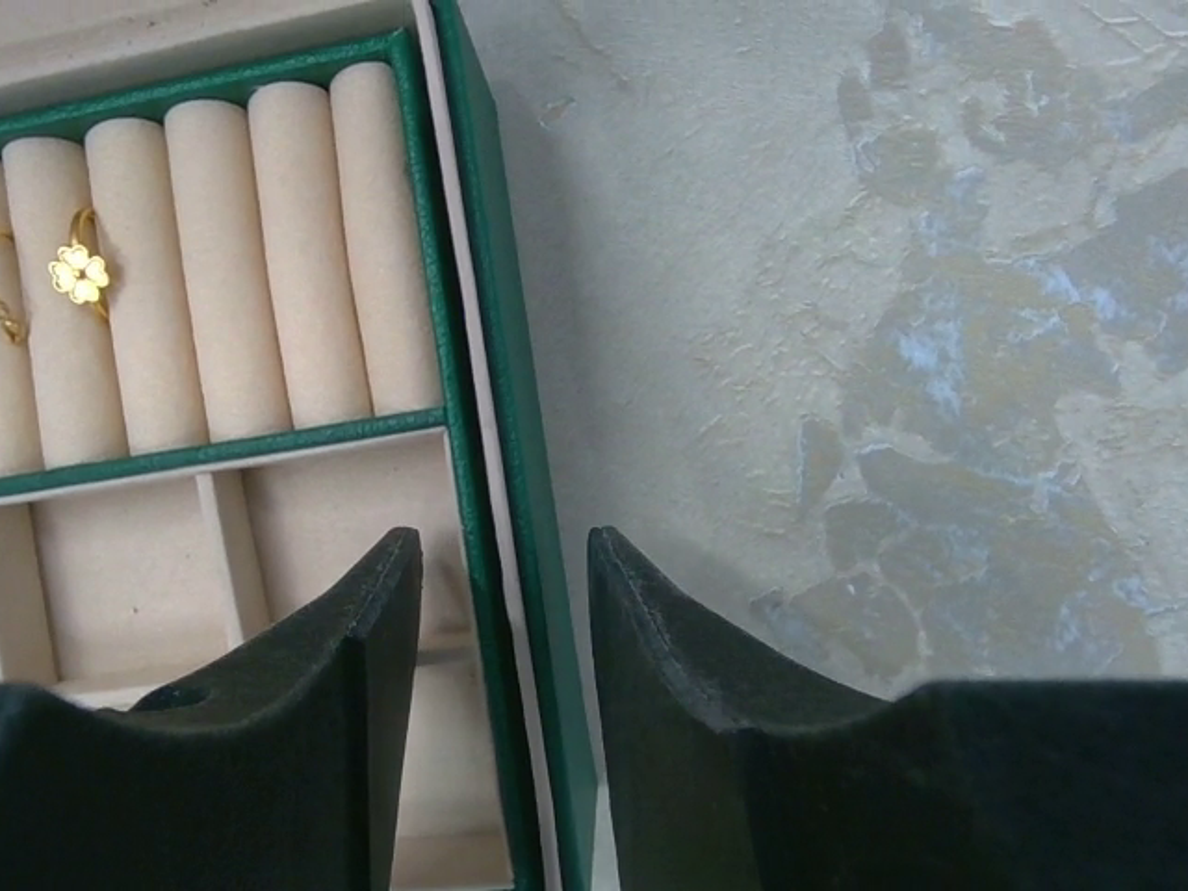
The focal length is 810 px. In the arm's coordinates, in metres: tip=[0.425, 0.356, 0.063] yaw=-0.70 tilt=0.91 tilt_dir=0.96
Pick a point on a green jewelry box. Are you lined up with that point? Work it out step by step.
Green jewelry box: pixel (470, 440)
Where the gripper would land if lowered vertically: (502, 541)
Offset right in the picture ≈ -0.003 m
Offset up in the picture ≈ 0.018 m
Picture right, in the arm's axes = (cos(yaw), sin(yaw)) = (cos(-0.70), sin(-0.70)) = (0.765, -0.644)
Picture up, in the arm's axes = (-sin(yaw), cos(yaw)) = (0.644, 0.765)
Move = offset right * picture right + offset up * picture up = -0.003 * (0.765, -0.644) + 0.018 * (0.644, 0.765) = (0.009, 0.016) m
Goal = tip + move = (0.425, 0.356) + (0.009, 0.016) = (0.434, 0.372) m
Distance to move = sqrt(0.009^2 + 0.016^2) = 0.018 m
Lined up (within 0.02 m)? 0.018 < 0.02, so yes
